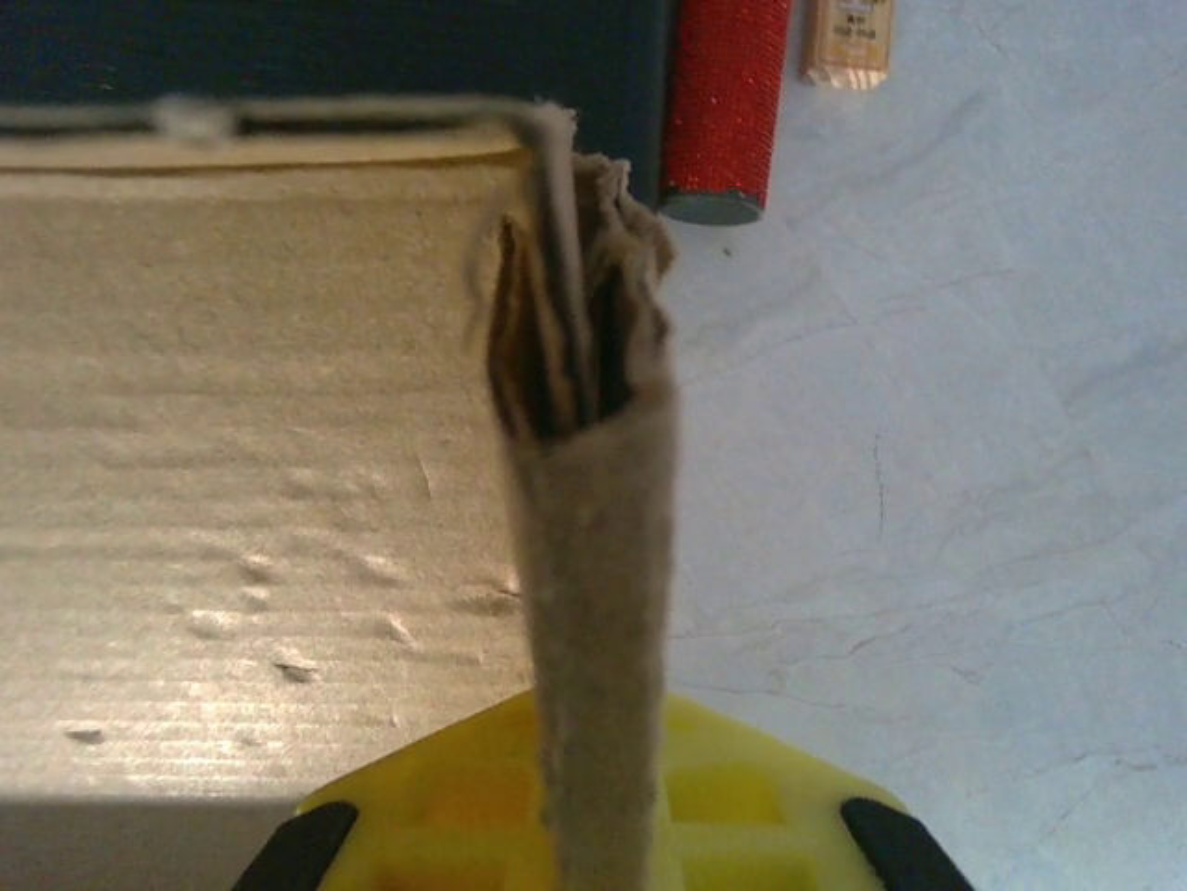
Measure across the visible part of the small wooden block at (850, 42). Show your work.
Physical span ≈ 3.2 cm
Endpoints: (806, 38), (891, 47)
Span in the image = √((891 - 806)² + (47 - 38)²) = 85 px
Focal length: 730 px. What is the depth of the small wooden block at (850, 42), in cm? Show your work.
Depth = focal length × physical span / span in the image = 730 × 3.2 / 85 = 27.5 cm
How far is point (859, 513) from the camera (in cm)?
29.1
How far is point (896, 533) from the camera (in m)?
0.29
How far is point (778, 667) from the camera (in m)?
0.29
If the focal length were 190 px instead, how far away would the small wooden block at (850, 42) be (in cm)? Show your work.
Depth = focal length × physical span / span in the image = 190 × 3.2 / 85 = 7.2 cm
